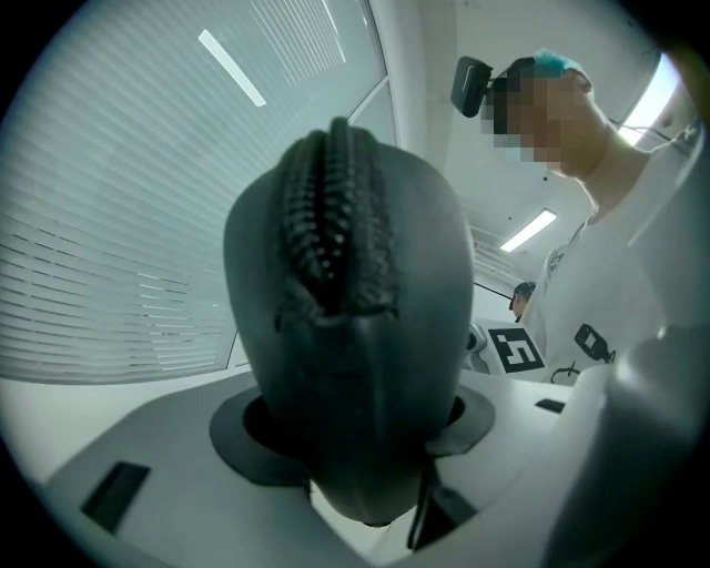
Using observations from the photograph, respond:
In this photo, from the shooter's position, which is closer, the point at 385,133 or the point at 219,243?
the point at 219,243

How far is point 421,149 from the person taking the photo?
1824mm

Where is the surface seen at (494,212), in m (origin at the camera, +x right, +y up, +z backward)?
(2.475, 1.240, -2.342)

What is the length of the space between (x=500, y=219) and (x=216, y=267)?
379.8cm

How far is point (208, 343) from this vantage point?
0.400m

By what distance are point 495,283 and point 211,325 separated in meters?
4.446

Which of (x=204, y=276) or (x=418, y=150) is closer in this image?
(x=204, y=276)

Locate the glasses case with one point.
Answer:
(356,332)

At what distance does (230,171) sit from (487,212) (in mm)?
3584

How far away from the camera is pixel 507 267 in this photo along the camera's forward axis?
287.5cm

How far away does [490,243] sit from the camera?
2919 mm

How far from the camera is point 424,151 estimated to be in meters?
1.983

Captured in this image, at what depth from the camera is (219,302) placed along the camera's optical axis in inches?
16.14

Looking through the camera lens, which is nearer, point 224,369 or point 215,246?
point 215,246

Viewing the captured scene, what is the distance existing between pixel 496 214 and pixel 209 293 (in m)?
3.755

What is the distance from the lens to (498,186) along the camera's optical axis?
185.3cm

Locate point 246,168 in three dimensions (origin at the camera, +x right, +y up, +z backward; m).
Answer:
(-0.275, 0.293, -0.337)

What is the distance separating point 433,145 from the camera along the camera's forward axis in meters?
1.835

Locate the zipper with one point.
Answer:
[332, 211]
